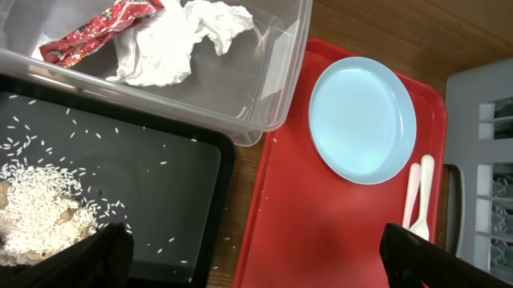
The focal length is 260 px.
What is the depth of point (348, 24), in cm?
40.6
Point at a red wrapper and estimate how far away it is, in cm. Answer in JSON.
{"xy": [62, 52], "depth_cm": 26.4}
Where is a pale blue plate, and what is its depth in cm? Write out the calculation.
Pixel: (362, 121)
Endpoints: (362, 58), (362, 183)
Size in the image = 183 - 58 = 125 px
True size ≈ 18.5 cm
Distance = focal length * true size / size in the image = 260 * 18.5 / 125 = 38.5 cm
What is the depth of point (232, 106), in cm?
33.2
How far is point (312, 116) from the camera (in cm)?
36.5
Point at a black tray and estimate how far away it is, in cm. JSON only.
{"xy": [171, 194], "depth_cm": 30.3}
